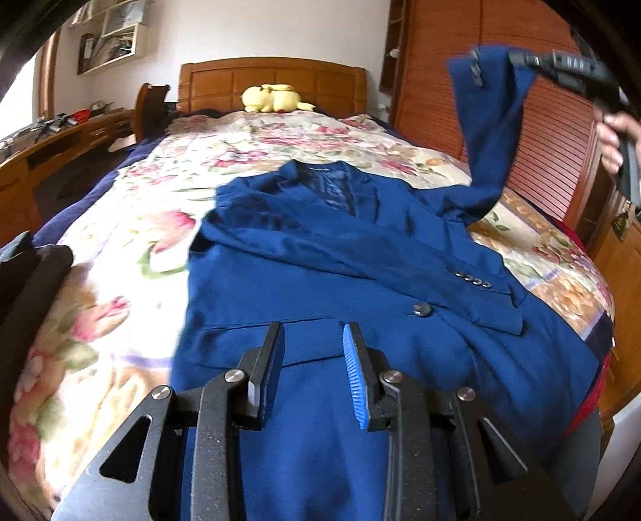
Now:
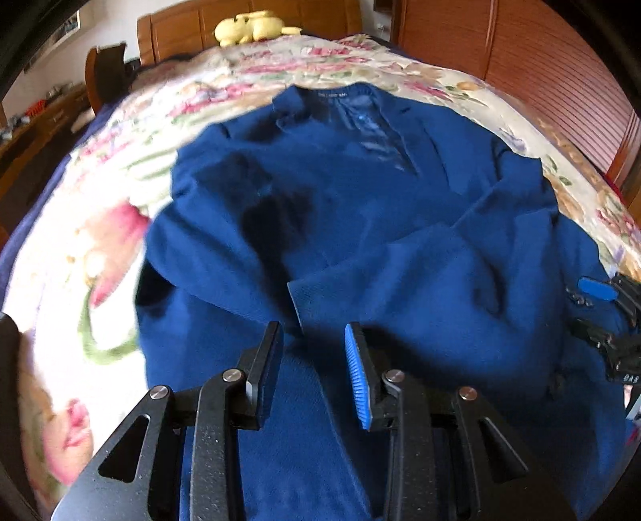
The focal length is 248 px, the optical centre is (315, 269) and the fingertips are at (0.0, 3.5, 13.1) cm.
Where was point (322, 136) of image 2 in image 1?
[303, 194]
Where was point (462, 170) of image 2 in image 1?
[388, 219]
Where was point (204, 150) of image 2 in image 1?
[233, 190]
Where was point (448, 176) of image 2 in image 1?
[377, 222]
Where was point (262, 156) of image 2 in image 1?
[267, 199]
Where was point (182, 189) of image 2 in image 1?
[225, 206]
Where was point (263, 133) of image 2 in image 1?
[269, 188]
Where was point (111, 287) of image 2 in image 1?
[168, 246]
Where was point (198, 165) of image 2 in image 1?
[231, 196]
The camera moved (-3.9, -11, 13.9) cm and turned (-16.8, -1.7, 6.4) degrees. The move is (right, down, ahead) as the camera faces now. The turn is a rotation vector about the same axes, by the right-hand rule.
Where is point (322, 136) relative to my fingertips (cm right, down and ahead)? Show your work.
In image 1: (303, 194)
Lens distortion: too large to triangulate
Depth: about 24.7 cm
Right of the camera: about 0.8 cm
Down from the camera: about -14.8 cm
From the fingertips = (right, down, depth) - fingertips = (0.8, -14.8, 24.7) - (0.0, 3.5, 13.1) = (0.8, -18.3, 11.6) cm
Is that point where the fingertips would close? no
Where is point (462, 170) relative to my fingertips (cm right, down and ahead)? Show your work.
In image 1: (388, 219)
Lens distortion: too large to triangulate
Depth: about 22.1 cm
Right of the camera: about 16.1 cm
Down from the camera: about -10.8 cm
From the fingertips = (right, down, depth) - fingertips = (16.1, -10.8, 22.1) - (0.0, 3.5, 13.1) = (16.1, -14.3, 9.0) cm
Is that point where the fingertips would close? no
